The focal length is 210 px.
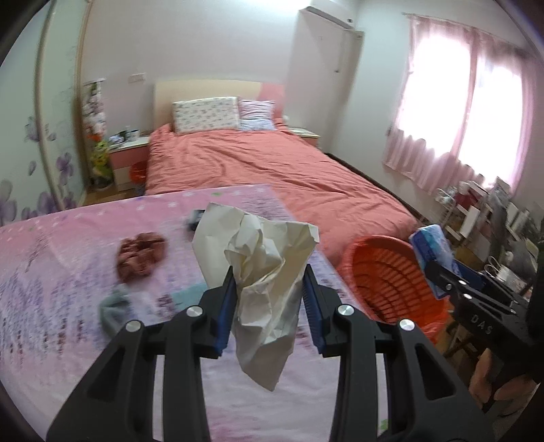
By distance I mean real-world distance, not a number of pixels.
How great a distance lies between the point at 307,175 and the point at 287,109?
1646 mm

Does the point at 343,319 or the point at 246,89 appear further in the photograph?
the point at 246,89

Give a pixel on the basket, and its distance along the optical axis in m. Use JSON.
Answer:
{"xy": [384, 282], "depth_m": 0.504}

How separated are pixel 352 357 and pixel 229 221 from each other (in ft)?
0.363

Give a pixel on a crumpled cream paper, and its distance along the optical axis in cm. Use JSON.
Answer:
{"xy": [265, 272], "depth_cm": 10.6}

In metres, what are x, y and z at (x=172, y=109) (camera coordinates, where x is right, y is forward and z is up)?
(-0.985, 1.715, 1.133)

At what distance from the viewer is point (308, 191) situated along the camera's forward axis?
115.3 cm

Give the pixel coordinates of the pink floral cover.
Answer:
(67, 323)

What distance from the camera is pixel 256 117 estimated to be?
2.080 metres

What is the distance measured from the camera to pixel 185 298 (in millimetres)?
266

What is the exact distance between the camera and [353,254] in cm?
43.8

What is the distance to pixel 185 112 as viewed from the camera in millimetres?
1698

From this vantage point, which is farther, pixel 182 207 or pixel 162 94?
pixel 162 94

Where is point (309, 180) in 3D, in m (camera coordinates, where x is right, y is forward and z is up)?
(0.242, 1.271, 0.264)

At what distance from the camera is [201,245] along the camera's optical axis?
0.134 metres

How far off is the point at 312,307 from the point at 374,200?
127.1 cm

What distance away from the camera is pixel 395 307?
47.3cm

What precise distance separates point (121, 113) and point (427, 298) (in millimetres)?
2588

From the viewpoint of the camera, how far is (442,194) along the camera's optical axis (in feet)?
5.067

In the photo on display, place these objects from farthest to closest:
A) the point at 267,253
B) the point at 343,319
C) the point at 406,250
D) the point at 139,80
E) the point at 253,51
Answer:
the point at 253,51, the point at 139,80, the point at 406,250, the point at 267,253, the point at 343,319
